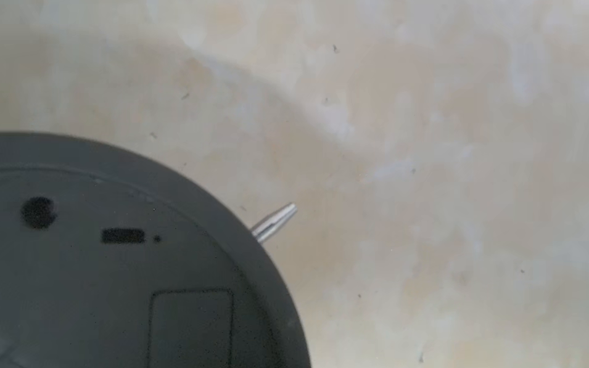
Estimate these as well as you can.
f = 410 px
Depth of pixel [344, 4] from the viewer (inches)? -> 6in
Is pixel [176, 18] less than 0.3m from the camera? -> yes
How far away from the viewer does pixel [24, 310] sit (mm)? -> 80mm
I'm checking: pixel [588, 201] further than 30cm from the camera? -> no
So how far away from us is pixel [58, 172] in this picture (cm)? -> 8cm
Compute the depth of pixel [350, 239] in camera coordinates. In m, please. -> 0.15m
